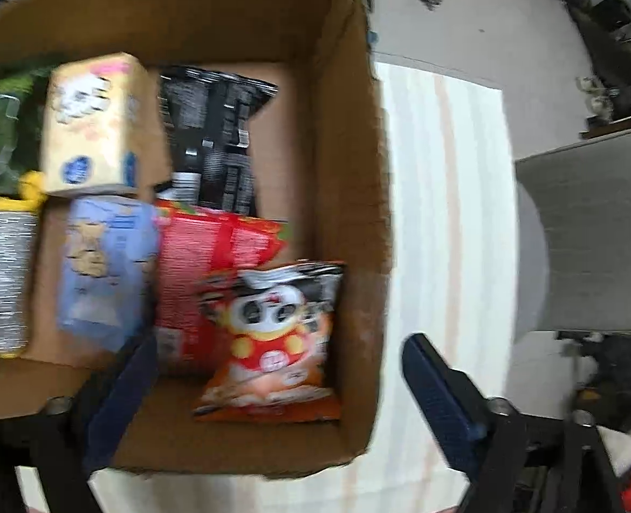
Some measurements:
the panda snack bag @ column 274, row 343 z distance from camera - 15cm.
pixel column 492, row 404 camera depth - 7cm.
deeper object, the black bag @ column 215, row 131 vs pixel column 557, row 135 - Pixel column 557, row 135.
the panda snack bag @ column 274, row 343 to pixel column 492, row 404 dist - 10cm.
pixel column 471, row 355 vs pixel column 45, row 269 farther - Pixel column 471, row 355.
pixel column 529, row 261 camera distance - 59cm.
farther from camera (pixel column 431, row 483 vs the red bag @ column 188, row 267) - Pixel column 431, row 483.
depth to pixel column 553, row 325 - 59cm.
